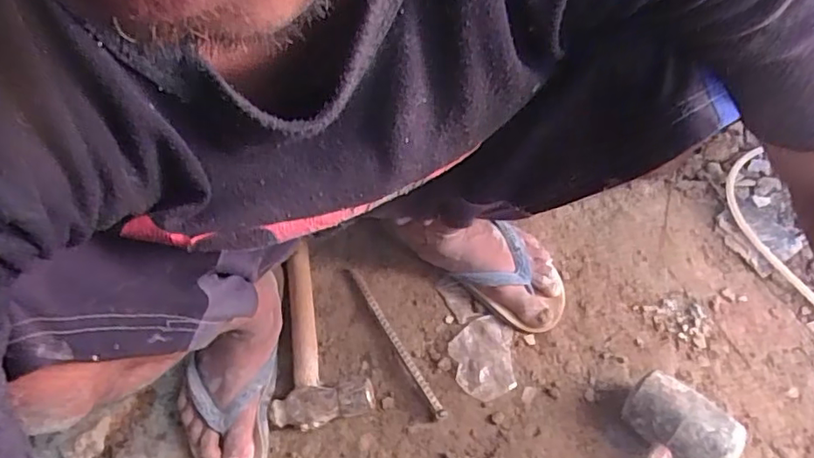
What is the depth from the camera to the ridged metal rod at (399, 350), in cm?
65.5
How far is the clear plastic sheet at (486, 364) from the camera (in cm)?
65.0
